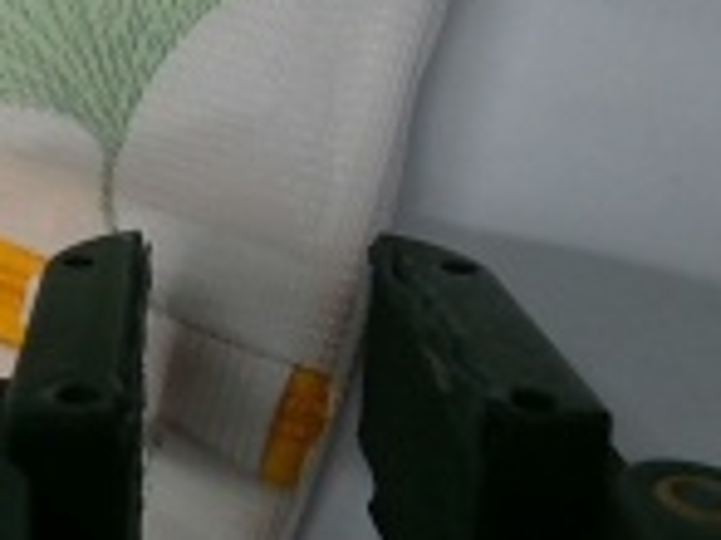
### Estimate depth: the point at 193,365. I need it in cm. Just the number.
10.6

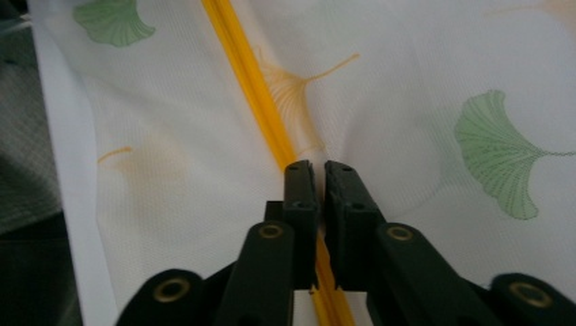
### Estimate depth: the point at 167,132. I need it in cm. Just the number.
14.1

